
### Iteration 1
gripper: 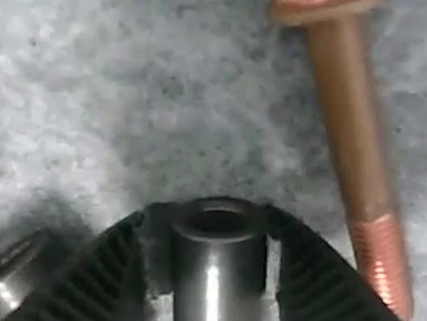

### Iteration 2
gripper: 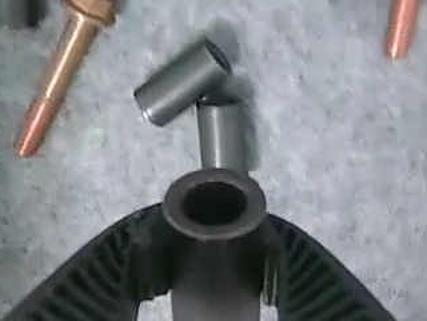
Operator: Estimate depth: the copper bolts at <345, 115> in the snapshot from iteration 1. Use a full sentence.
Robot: The camera is separated from the copper bolts at <345, 115> in the snapshot from iteration 1 by 97 millimetres.
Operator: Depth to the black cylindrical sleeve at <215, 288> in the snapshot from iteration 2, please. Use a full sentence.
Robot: The black cylindrical sleeve at <215, 288> in the snapshot from iteration 2 has a depth from the camera of 119 millimetres.
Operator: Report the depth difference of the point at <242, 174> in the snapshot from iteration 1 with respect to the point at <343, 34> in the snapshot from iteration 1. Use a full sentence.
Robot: The point at <242, 174> in the snapshot from iteration 1 is more remote from the camera than the point at <343, 34> in the snapshot from iteration 1 by 24 millimetres.
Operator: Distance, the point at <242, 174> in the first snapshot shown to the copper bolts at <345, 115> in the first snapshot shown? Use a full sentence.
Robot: The Euclidean distance from the point at <242, 174> in the first snapshot shown to the copper bolts at <345, 115> in the first snapshot shown measures 25 millimetres.
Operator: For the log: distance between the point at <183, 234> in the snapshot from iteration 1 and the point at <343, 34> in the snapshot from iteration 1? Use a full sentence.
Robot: The 3D distance between the point at <183, 234> in the snapshot from iteration 1 and the point at <343, 34> in the snapshot from iteration 1 comes to 42 millimetres.
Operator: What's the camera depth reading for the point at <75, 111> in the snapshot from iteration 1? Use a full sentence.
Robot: Along the camera's viewing axis, the point at <75, 111> in the snapshot from iteration 1 is 111 millimetres out.
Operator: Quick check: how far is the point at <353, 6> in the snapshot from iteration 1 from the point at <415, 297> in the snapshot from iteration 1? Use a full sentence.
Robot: Going straight from the point at <353, 6> in the snapshot from iteration 1 to the point at <415, 297> in the snapshot from iteration 1 covers 65 millimetres.
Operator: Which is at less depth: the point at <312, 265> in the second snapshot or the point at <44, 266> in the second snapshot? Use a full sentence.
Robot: Comparing the point at <312, 265> in the second snapshot with the point at <44, 266> in the second snapshot, the nearer to the camera is the point at <312, 265> in the second snapshot.
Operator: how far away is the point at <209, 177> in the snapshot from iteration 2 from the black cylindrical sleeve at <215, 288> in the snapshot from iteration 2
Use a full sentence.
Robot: The black cylindrical sleeve at <215, 288> in the snapshot from iteration 2 and the point at <209, 177> in the snapshot from iteration 2 sit about 22 millimetres from each other.
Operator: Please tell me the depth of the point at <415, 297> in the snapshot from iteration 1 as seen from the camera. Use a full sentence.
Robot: In camera coordinates, the point at <415, 297> in the snapshot from iteration 1 has a depth of 122 millimetres.
